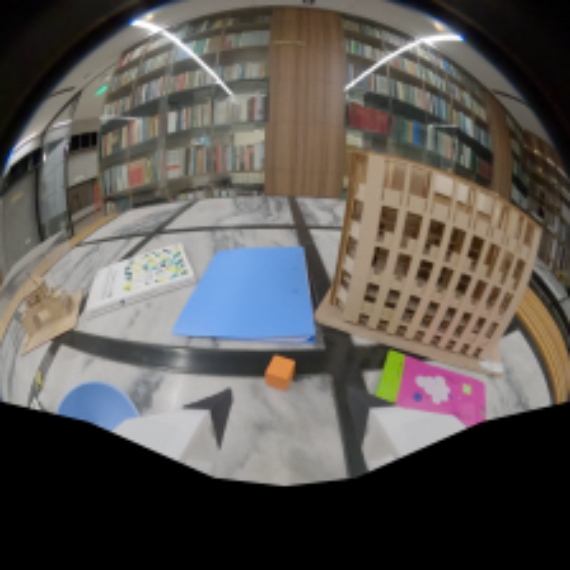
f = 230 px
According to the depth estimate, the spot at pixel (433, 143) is 151.1 centimetres from the camera.
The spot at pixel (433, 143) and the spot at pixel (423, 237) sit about 234.6 centimetres from each other.
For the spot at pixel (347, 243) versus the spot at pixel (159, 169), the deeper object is the spot at pixel (159, 169).
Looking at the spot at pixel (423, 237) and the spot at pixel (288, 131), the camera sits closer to the spot at pixel (423, 237).
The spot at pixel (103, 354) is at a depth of 26.7 centimetres.
